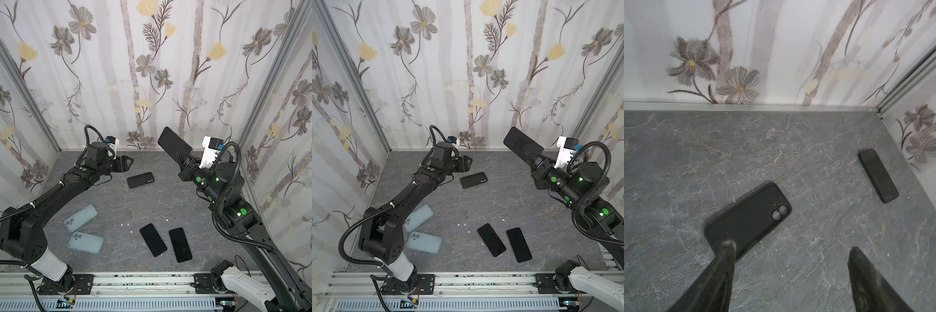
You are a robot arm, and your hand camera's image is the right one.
Give the 3D distance separating the black phone case seen at column 749, row 220 and point column 919, row 203. A rough figure will do. ~52 cm
Give me the range from the camera to the black phone case seen at column 749, row 220. A rough figure will do. Close to 32 cm.
Estimate the camera's range to point column 838, row 139. A rough figure will do. It's about 51 cm away.
